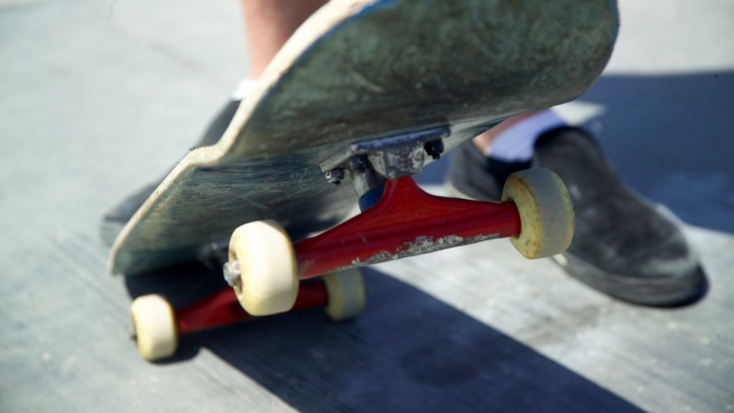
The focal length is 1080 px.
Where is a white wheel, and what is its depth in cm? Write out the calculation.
Position in the image: (264, 268)
Edge pixels: (256, 221), (272, 313)
Span in the image = sqrt((272 - 256)^2 + (313 - 221)^2) = 93 px
Physical span: about 5.6 cm
Distance = focal length * physical span / span in the image = 1080 * 5.6 / 93 = 65.0 cm
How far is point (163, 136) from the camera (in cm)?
109.3
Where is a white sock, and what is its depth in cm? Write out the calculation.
Position in the image: (523, 137)
Edge pixels: (490, 157), (557, 115)
Span in the image = sqrt((557 - 490)^2 + (157 - 115)^2) = 79 px
Physical span: about 6.9 cm
Distance = focal length * physical span / span in the image = 1080 * 6.9 / 79 = 94.3 cm
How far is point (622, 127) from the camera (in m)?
1.09
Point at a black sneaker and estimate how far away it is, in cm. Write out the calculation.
Position in the image: (602, 221)
Edge pixels: (467, 143), (701, 294)
Span in the image = sqrt((701 - 467)^2 + (294 - 143)^2) = 278 px
Physical span: about 22.2 cm
Distance = focal length * physical span / span in the image = 1080 * 22.2 / 278 = 86.2 cm
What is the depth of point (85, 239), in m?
0.92
